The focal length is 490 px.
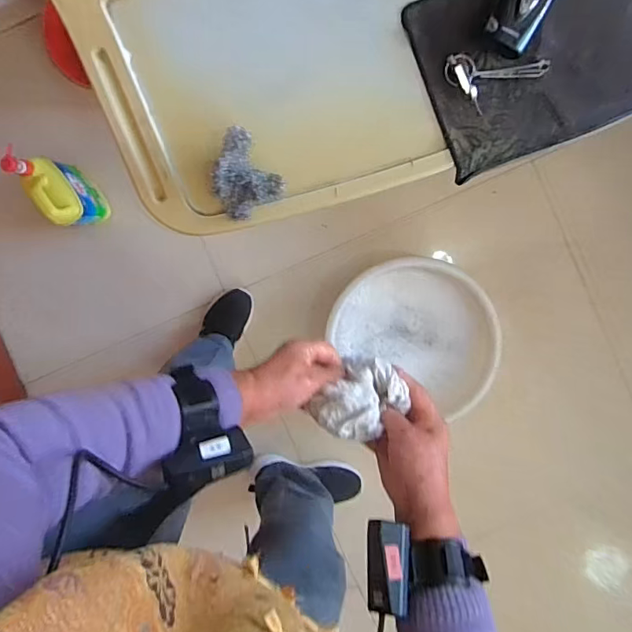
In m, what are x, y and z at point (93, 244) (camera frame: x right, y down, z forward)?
(-0.537, -0.174, 1.146)

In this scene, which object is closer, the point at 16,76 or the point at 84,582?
the point at 84,582

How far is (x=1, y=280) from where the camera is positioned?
1.167 meters

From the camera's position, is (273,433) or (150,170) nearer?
(150,170)

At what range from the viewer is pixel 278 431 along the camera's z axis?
4.074ft

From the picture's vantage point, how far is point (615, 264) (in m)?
1.150

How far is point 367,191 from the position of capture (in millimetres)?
501

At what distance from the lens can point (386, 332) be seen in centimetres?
114.8

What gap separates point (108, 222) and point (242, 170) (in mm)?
791

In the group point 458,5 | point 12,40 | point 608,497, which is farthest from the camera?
point 608,497

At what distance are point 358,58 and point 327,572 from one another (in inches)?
28.94

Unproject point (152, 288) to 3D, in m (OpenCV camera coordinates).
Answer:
(-0.400, -0.072, 1.177)

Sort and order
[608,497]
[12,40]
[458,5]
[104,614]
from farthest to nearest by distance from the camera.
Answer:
[608,497], [12,40], [458,5], [104,614]

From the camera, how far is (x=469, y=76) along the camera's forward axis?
1.542 feet

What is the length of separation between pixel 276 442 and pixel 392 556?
812 mm

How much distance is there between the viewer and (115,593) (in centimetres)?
21.8

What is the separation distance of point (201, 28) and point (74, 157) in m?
0.866

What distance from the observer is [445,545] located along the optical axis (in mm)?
458

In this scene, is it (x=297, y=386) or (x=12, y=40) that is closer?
(x=297, y=386)

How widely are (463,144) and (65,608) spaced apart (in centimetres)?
47.4

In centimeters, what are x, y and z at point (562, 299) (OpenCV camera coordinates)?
(59.7, -4.7, 120.3)

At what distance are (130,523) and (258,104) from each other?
490mm

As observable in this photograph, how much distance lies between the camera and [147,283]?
1.175 m
